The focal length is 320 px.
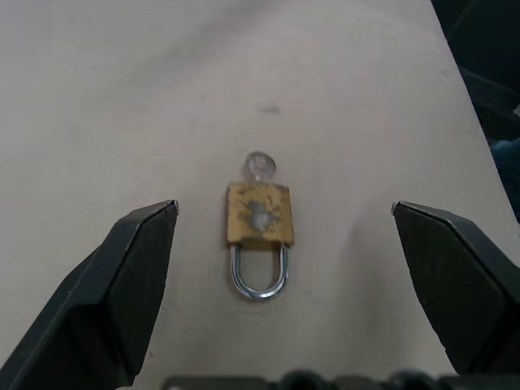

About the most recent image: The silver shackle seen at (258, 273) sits 11.4 cm from the camera.
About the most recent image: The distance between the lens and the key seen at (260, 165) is 13.9 cm.
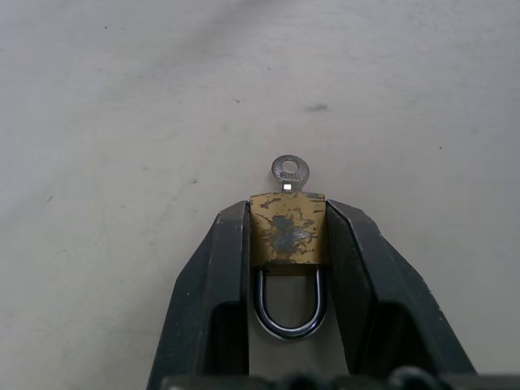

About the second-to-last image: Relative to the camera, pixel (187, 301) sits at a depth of 10.5 cm.
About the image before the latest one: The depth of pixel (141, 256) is 7.3 cm.
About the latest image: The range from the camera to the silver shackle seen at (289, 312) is 8.7 cm.
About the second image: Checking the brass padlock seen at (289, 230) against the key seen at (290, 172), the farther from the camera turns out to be the key.
